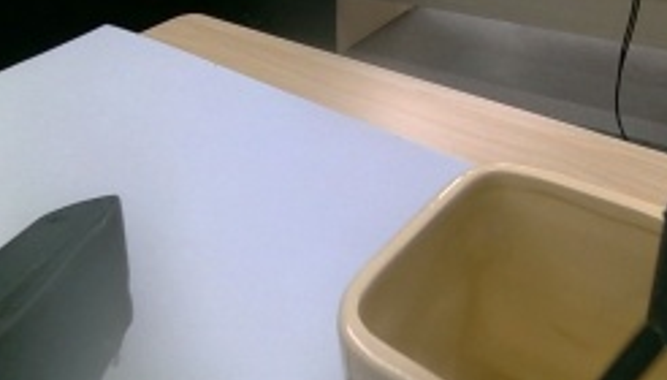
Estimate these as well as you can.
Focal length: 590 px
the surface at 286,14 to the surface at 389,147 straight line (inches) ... 38.7
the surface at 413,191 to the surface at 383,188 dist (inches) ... 0.7
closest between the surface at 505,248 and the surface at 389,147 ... surface at 505,248
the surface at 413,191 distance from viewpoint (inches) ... 13.7
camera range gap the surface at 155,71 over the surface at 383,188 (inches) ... 6.3
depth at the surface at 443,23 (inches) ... 77.4
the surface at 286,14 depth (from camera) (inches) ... 50.8
